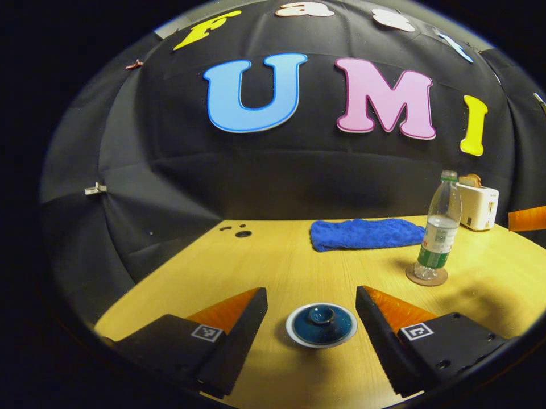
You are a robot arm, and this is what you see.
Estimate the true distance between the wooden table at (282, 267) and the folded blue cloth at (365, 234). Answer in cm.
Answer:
24.4 centimetres
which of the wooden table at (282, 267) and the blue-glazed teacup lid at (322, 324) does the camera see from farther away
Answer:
the wooden table
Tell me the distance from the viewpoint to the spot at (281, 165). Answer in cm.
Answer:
54.6 centimetres
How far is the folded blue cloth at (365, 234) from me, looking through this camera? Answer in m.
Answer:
0.430 metres
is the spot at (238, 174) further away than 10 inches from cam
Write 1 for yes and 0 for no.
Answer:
1
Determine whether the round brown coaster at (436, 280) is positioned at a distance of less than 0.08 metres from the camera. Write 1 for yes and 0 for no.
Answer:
0
